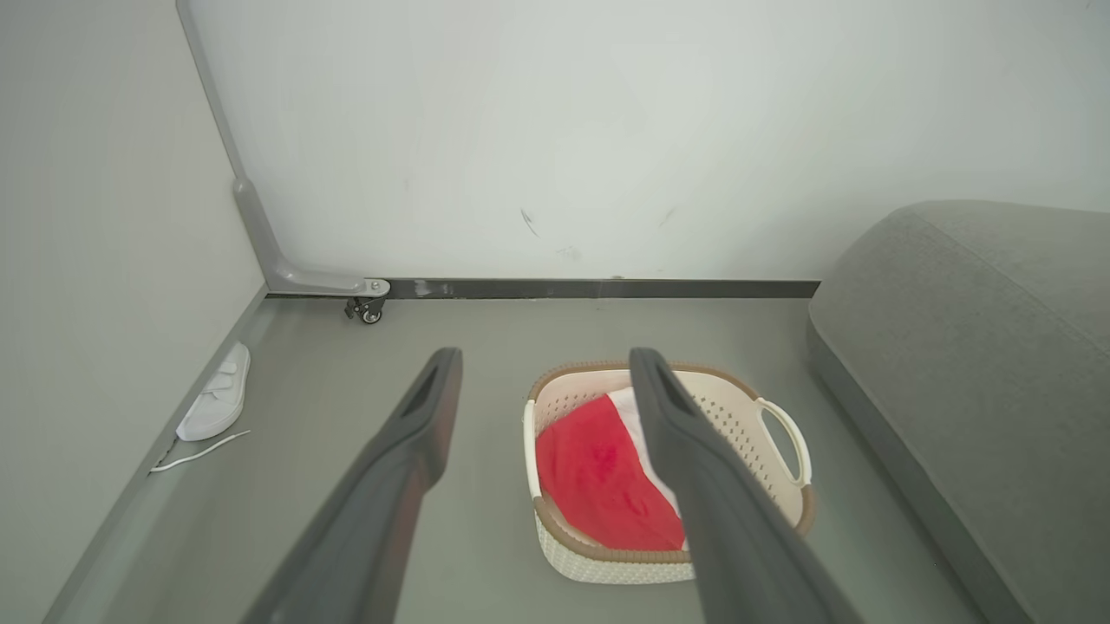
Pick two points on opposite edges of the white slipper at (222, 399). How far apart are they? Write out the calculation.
Actual size ≈ 14.3 cm
Endpoints: (194, 440), (250, 359)
Size in pixels = √((250 − 194)² + (440 − 359)²) = 98 px
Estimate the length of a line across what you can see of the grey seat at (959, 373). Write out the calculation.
Actual size ≈ 46.6 cm
Endpoints: (959, 201), (959, 575)
Size in pixels = 575 − 201 = 374 px
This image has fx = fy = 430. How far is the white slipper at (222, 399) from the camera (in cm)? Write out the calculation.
Distance from the camera = focal length × actual size / size in pixels = 430 × 14.3 / 98 = 62.7 cm
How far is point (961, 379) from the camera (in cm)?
46.4
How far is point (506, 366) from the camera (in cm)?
73.4
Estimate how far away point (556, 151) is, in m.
0.694
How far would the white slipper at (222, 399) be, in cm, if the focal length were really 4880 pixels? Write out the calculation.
Distance from the camera = focal length × actual size / size in pixels = 4880 × 14.3 / 98 = 712.1 cm
